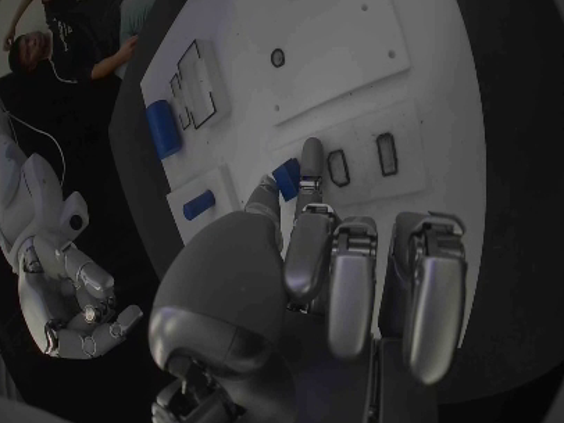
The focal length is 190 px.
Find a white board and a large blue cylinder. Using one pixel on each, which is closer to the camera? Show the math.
White board: pixel (343, 33), depth ≈ 9.8 cm
Large blue cylinder: pixel (160, 119), depth ≈ 20.7 cm
Comparison: 9.8 < 20.7
Closer: white board
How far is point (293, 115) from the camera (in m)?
0.138
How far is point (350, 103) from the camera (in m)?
0.119
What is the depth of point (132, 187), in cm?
42.2
